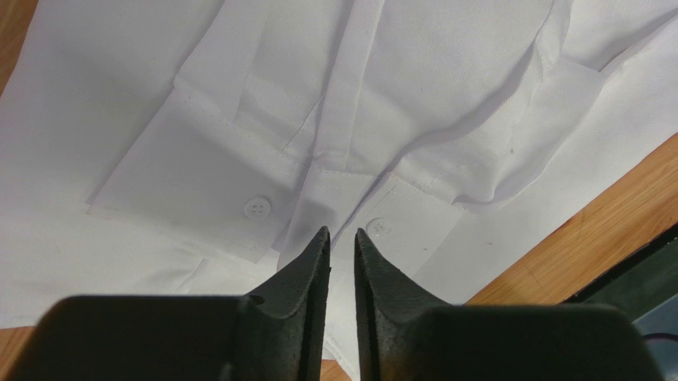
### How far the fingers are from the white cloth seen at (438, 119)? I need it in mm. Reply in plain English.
70 mm, roughly.

